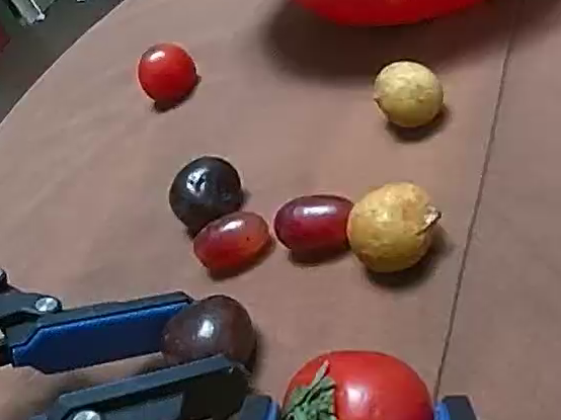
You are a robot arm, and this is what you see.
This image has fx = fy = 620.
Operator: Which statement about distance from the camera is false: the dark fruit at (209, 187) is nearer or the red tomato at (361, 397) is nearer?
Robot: The dark fruit is nearer.
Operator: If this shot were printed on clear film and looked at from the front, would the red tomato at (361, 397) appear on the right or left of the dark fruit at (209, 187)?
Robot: Right.
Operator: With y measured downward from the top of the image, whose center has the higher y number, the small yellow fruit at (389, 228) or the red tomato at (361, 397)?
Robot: The red tomato.
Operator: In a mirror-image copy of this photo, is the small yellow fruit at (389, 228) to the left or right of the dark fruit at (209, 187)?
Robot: Left.
